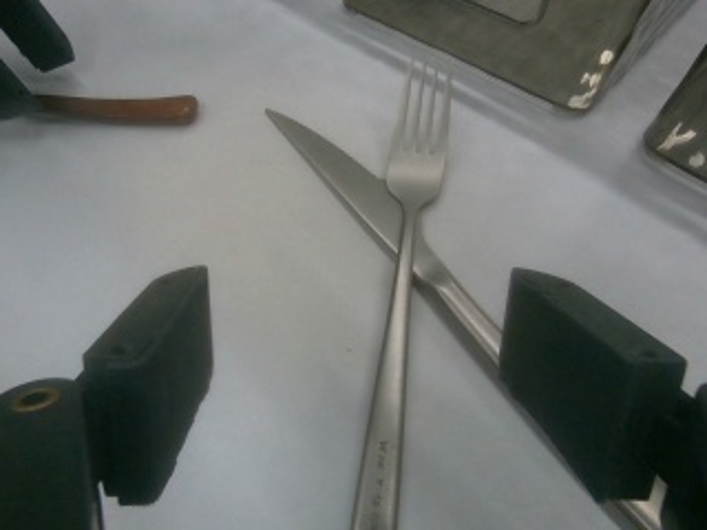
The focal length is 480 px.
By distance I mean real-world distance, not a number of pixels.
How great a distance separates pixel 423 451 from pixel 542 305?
0.281 feet

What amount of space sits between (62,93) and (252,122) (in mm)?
110

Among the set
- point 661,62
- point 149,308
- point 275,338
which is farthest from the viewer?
point 661,62

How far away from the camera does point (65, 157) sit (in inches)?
8.70

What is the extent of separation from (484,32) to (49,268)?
0.719ft

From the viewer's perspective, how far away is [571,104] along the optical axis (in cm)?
22.4

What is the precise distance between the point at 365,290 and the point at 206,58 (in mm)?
166

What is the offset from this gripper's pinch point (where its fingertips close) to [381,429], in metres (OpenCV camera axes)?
(0.009, 0.047, 0.044)

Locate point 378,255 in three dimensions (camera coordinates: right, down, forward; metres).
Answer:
(0.010, -0.004, 0.192)

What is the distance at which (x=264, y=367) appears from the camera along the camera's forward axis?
16.9cm

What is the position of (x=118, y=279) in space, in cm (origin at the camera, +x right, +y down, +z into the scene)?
(-9.5, 0.6, 18.7)

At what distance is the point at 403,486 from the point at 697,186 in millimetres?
170

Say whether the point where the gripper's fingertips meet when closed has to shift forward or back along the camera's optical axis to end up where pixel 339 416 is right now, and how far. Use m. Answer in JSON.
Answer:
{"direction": "forward", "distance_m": 0.048}

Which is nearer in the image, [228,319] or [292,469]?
[292,469]

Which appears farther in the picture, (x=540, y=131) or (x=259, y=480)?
(x=540, y=131)

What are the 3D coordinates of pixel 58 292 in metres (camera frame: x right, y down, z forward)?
(-0.119, 0.011, 0.184)

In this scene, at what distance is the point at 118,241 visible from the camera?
0.643 ft

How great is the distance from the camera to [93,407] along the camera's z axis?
0.209ft

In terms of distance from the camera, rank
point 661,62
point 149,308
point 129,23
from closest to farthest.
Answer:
point 149,308
point 661,62
point 129,23

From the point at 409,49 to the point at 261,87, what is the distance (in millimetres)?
80

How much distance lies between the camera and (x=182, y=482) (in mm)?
149

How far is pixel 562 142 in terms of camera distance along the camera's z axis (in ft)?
0.73

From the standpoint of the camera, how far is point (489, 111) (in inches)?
9.12

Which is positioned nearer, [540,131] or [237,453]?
[237,453]

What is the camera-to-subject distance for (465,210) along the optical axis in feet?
0.67

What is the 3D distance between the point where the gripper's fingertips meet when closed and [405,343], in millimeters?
66

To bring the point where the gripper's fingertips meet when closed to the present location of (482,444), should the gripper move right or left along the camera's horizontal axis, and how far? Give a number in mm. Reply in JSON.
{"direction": "right", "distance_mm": 42}
